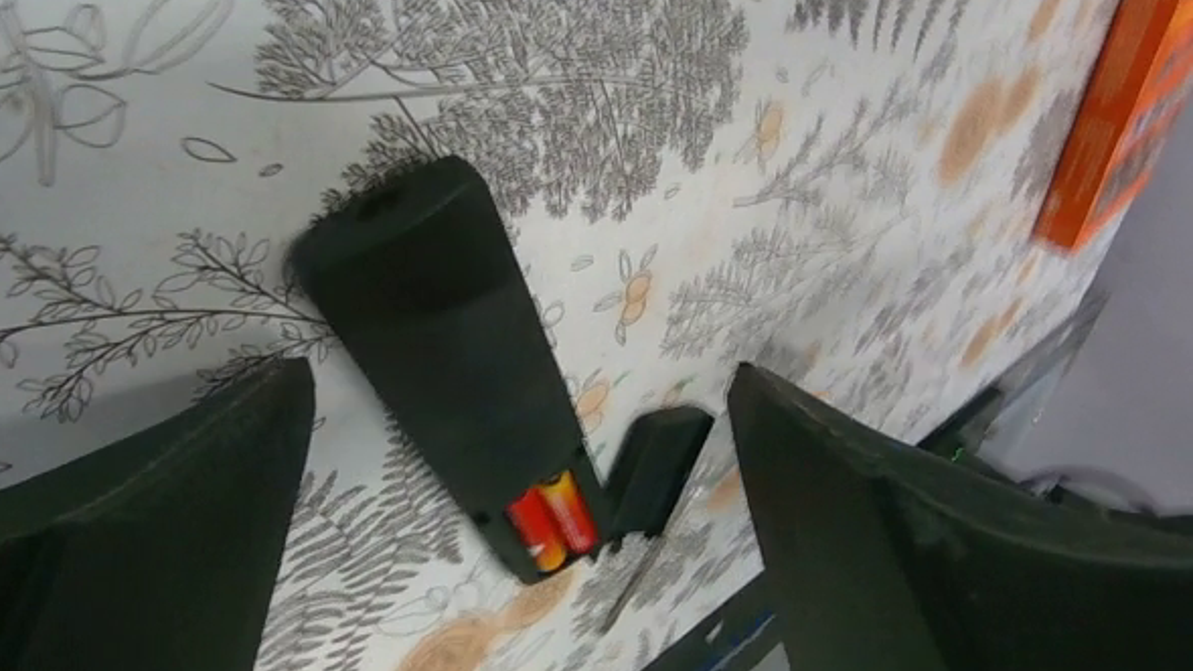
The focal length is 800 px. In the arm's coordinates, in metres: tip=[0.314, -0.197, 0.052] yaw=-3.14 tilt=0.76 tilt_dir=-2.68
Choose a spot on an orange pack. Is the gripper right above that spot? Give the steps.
Orange pack: at (1141, 80)
Where the gripper would land: (459, 333)
Error right in the picture ~ 0.392 m
Error up in the picture ~ -0.024 m (measured parallel to the ground, though from here the point appears above the landing spot)
Picture right, in the arm's axes = (cos(yaw), sin(yaw)) = (cos(-3.14), sin(-3.14)) = (-1.000, -0.002)
Picture up, in the arm's axes = (-sin(yaw), cos(yaw)) = (0.002, -1.000)
Move = error right * picture right + error up * picture up = 0.392 * (-1.000, -0.002) + (-0.024) * (0.002, -1.000) = (-0.392, 0.023) m
New position = tip + move = (0.314, -0.197) + (-0.392, 0.023) = (-0.078, -0.174) m
Length of the move = sqrt((-0.392)**2 + 0.023**2) = 0.393 m
Lined up (within 0.02 m)? 0.393 >= 0.02, so no
